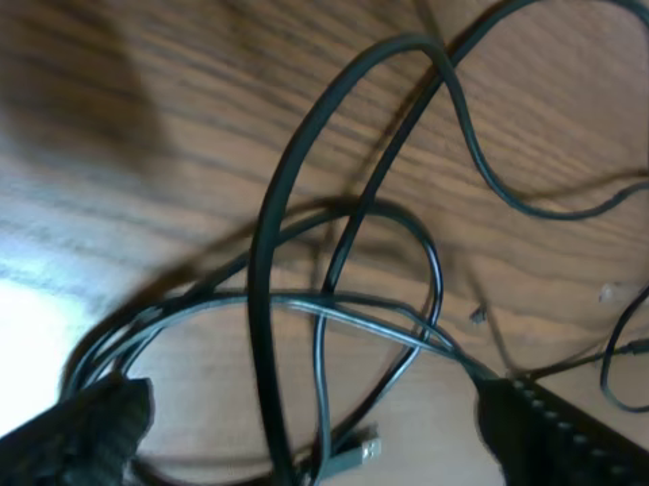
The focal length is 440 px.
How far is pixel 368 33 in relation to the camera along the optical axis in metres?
0.147

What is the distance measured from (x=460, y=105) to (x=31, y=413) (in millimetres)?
192

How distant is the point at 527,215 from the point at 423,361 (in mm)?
94

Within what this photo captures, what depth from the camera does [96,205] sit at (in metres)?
0.129

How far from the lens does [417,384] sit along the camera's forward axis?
24.5 cm

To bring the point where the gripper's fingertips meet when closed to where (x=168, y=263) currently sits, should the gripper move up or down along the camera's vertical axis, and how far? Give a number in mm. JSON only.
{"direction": "up", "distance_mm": 27}

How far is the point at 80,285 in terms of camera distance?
136 millimetres

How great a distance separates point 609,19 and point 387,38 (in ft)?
0.396

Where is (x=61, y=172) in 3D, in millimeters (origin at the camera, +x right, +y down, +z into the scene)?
(-74, -20, 121)

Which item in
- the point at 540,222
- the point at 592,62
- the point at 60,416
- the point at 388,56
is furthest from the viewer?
the point at 540,222

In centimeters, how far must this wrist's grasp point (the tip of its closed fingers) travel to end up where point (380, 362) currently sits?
13.3

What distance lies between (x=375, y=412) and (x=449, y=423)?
2.83 inches

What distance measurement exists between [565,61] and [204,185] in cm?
16.8

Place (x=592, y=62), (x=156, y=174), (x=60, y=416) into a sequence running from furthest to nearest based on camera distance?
(x=592, y=62), (x=156, y=174), (x=60, y=416)

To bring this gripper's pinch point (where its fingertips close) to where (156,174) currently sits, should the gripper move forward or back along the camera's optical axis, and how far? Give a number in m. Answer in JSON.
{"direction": "forward", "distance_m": 0.038}

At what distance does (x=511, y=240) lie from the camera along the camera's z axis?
0.760 ft

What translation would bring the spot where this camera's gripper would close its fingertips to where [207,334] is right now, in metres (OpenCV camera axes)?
(-0.042, 0.001, 0.071)

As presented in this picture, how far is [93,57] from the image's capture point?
0.113 meters

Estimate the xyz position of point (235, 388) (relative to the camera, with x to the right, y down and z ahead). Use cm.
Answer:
(-3.7, 6.1, 18.4)

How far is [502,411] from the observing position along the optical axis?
0.308 feet

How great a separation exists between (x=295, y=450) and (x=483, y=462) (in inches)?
7.24

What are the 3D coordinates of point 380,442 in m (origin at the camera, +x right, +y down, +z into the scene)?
(0.032, 0.113, 0.248)

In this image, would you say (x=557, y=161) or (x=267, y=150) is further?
(x=557, y=161)

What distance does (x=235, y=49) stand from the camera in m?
0.129

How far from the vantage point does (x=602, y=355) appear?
34.5cm

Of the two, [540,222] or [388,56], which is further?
[540,222]

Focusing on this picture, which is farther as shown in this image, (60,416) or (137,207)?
(137,207)
